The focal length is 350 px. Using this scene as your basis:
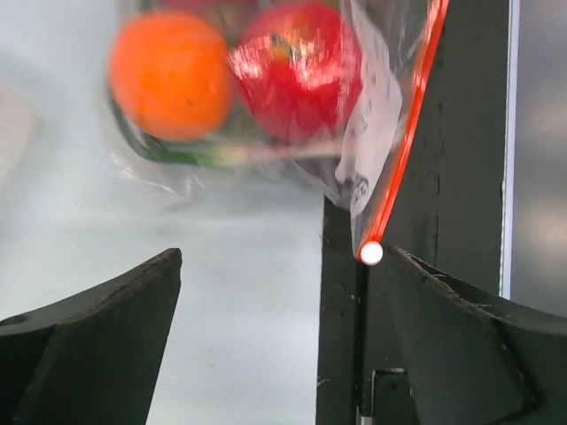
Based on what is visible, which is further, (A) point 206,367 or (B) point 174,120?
(A) point 206,367

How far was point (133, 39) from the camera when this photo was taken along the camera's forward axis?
196 millimetres

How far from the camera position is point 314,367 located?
12.35 inches

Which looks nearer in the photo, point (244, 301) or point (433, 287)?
point (433, 287)

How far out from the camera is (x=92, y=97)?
31.4cm

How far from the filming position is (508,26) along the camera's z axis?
31.0cm

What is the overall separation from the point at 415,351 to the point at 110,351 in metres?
0.09

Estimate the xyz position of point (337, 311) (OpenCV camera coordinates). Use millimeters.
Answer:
(46, 87, 315)

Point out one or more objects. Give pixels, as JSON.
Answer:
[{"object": "white label", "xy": [372, 124]}, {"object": "small white bead", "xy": [371, 253]}]

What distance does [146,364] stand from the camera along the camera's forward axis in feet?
0.37

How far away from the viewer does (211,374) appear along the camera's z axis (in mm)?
312

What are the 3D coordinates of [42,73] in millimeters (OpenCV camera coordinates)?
(-224, -130, 315)

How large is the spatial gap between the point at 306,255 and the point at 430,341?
0.21 meters

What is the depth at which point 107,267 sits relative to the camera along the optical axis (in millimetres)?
312

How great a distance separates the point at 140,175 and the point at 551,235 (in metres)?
0.38

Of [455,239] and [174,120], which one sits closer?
[174,120]

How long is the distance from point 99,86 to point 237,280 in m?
0.22

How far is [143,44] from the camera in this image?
0.635ft
